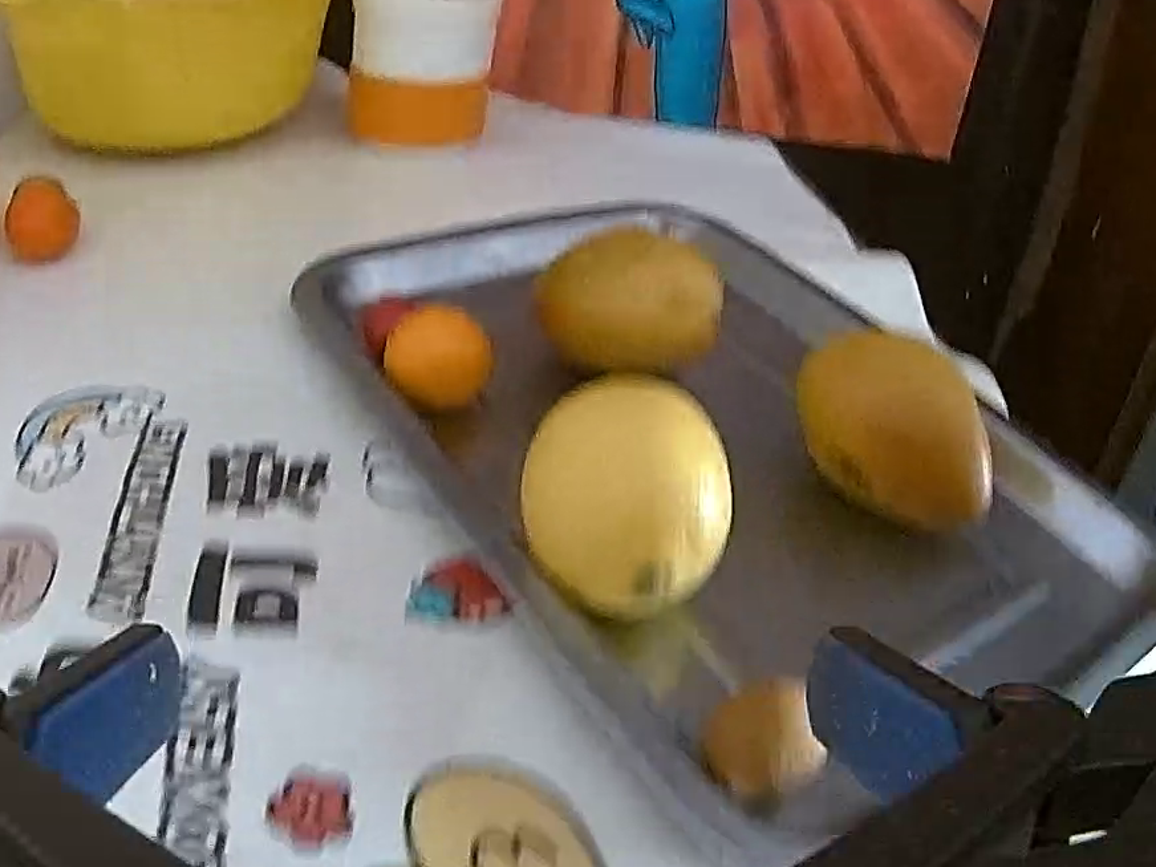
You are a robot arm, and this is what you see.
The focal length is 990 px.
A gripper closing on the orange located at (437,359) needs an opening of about 0.035 m.
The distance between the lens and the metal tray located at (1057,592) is 0.266 m.
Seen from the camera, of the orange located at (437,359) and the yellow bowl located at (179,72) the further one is the yellow bowl.
